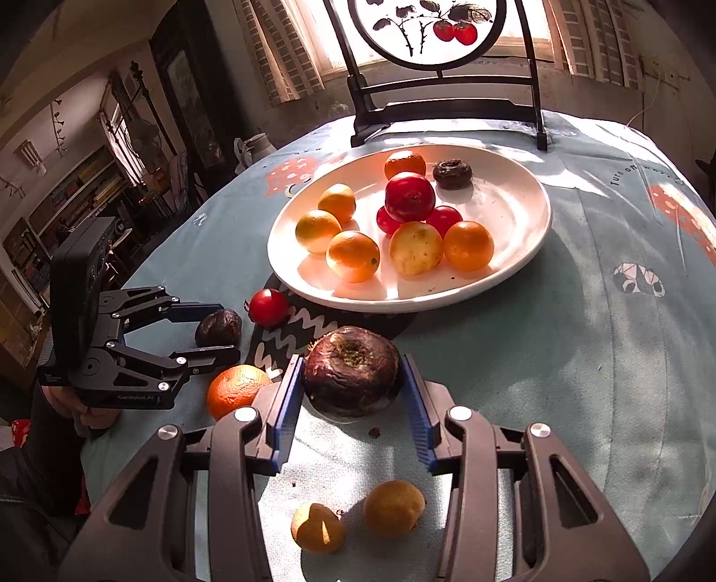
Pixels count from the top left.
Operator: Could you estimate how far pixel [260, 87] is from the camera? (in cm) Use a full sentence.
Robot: Relative to the camera, pixel [260, 87] sits at a depth of 98.1 cm.
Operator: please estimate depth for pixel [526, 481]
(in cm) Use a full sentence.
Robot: The distance between the lens and pixel [526, 481] is 5.2 cm.
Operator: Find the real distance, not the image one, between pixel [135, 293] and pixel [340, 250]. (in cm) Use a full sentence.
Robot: The real-world distance between pixel [135, 293] and pixel [340, 250] is approximately 20.2 cm.
